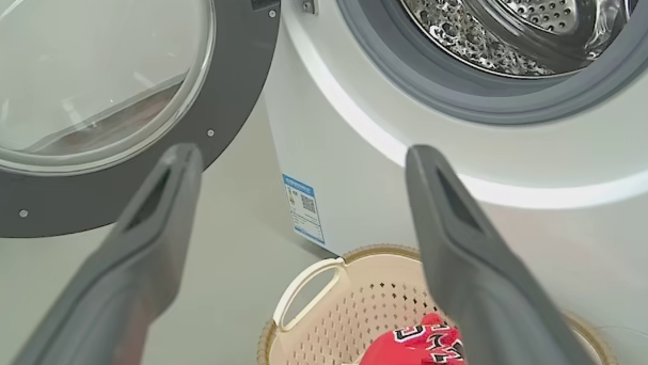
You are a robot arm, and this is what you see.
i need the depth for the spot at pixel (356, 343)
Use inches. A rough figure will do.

25 inches

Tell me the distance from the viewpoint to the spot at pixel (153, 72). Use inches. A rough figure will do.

19 inches

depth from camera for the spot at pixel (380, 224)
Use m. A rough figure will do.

0.65 metres

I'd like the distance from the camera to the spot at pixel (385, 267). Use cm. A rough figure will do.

60 centimetres

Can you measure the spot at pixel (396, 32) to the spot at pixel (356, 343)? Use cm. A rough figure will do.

36 centimetres

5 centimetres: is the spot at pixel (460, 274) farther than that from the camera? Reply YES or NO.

YES

